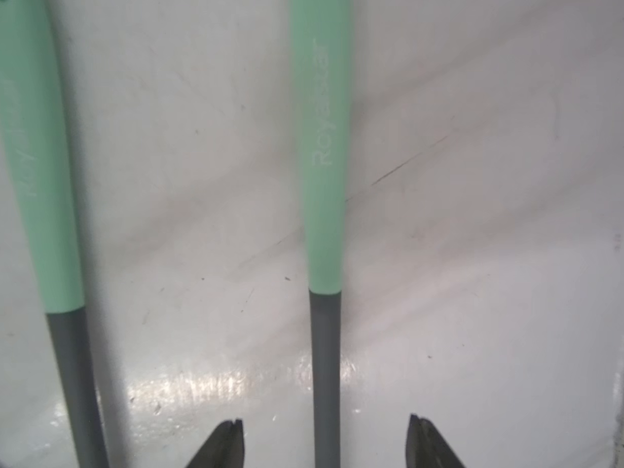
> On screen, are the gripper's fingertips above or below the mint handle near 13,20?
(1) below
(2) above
(1) below
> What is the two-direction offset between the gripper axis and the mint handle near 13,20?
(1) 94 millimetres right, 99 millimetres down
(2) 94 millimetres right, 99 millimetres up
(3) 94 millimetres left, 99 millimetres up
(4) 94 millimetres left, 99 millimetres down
(3) 94 millimetres left, 99 millimetres up
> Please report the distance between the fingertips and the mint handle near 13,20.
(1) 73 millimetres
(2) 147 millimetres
(2) 147 millimetres
